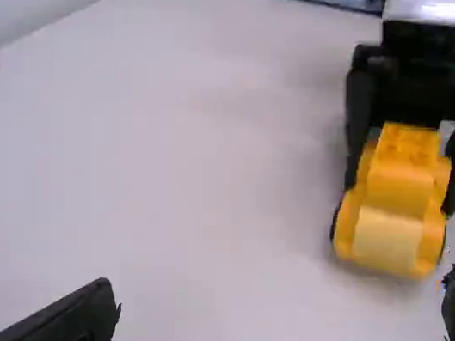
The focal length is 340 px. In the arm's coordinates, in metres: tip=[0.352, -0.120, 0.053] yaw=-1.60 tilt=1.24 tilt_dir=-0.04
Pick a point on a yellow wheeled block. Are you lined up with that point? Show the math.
Yellow wheeled block: pixel (390, 222)
Spot straight below the gripper: below the picture
Error right in the picture ≈ 0.060 m
Error up in the picture ≈ 0.064 m
Picture right, in the arm's axes = (cos(yaw), sin(yaw)) = (cos(-1.60), sin(-1.60)) = (-0.029, -1.000)
Picture up, in the arm's axes = (-sin(yaw), cos(yaw)) = (1.000, -0.029)
Move = error right × picture right + error up × picture up = 0.060 × (-0.029, -1.000) + 0.064 × (1.000, -0.029) = (0.062, -0.062) m
Target = tip + move = (0.352, -0.120) + (0.062, -0.062) = (0.414, -0.182) m
Length of the move = √(0.062² + (-0.062)²) = 0.088 m
Lined up (within 0.02 m)? 0.088 ≥ 0.02, so no
